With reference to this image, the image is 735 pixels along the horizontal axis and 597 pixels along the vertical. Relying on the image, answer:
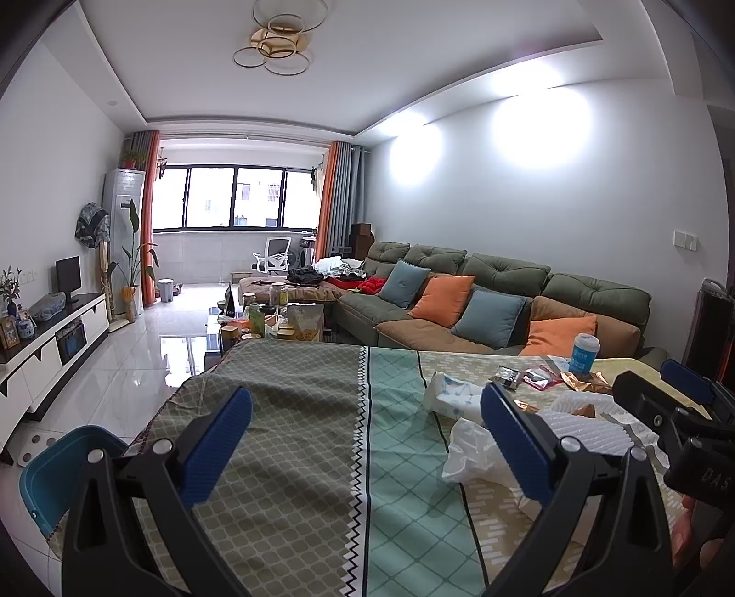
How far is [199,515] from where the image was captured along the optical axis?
0.137 metres

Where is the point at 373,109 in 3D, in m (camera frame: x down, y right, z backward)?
(-2.158, 0.059, -2.565)

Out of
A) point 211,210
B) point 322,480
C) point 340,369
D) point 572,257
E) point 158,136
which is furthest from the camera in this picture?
point 211,210

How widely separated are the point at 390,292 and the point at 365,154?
2519mm

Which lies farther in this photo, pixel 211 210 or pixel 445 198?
pixel 211 210

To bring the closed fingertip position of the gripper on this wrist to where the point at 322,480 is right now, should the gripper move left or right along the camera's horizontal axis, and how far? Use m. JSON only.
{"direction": "left", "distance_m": 0.038}

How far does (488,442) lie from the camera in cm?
22.2

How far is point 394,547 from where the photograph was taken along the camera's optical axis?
0.145 meters

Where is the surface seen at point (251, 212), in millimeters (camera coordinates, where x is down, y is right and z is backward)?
(-1632, -2050, -4466)

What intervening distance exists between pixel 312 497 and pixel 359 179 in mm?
4127

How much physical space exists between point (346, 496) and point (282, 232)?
495.4cm

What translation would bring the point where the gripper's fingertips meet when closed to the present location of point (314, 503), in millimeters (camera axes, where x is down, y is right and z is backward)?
(117, -41, -46)

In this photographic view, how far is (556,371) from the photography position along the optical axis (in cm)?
44.2

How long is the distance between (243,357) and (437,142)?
2.968 m

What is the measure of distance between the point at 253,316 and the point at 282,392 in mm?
1011

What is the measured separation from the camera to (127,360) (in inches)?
61.59

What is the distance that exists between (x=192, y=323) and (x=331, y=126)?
9.479ft

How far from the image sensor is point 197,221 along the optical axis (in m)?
4.046

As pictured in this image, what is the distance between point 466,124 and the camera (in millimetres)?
2194

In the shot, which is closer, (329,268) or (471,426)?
(471,426)

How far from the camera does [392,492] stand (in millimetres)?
200

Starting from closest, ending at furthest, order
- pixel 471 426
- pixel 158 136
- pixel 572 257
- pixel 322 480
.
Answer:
pixel 322 480 < pixel 471 426 < pixel 572 257 < pixel 158 136

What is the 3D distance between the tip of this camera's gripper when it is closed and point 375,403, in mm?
214

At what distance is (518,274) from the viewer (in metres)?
1.635

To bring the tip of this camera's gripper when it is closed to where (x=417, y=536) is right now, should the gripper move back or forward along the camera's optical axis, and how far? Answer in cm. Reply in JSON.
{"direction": "forward", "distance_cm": 2.3}

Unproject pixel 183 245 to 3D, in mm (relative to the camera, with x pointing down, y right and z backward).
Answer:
(-986, -3053, -3872)

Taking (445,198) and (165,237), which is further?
(165,237)
